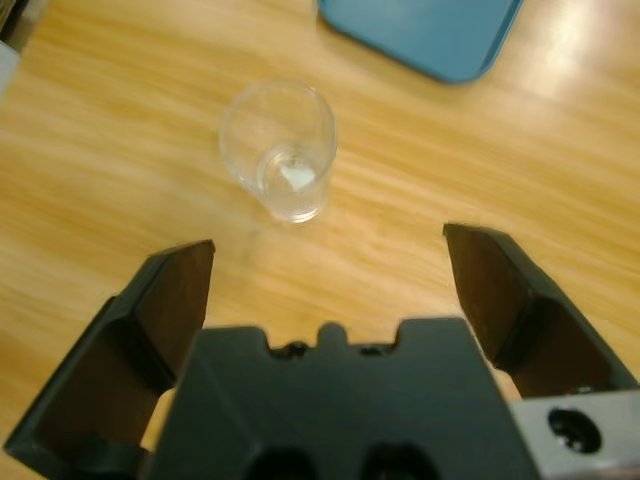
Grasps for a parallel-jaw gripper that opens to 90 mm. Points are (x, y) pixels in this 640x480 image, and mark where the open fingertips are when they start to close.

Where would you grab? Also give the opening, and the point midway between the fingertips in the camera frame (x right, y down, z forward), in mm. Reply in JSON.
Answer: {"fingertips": [[223, 174], [343, 130]], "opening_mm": 90, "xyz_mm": [-30, -75, 209]}

